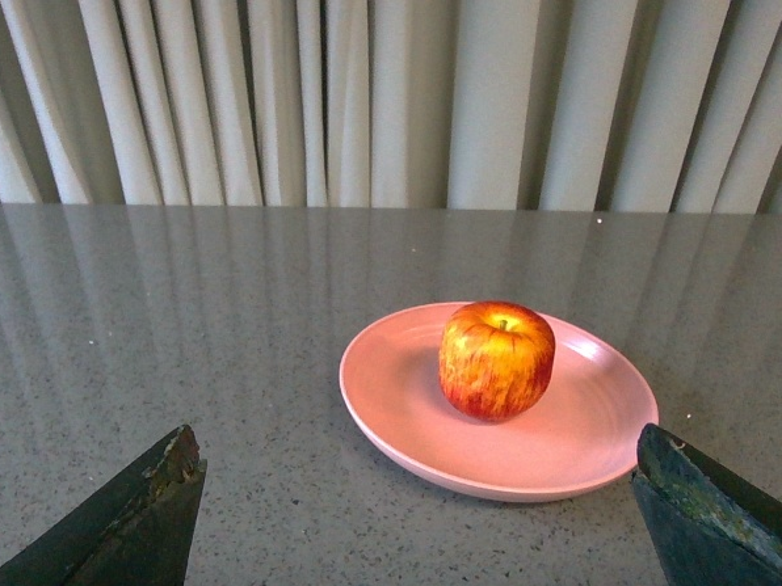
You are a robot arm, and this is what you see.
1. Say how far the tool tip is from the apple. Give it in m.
0.200
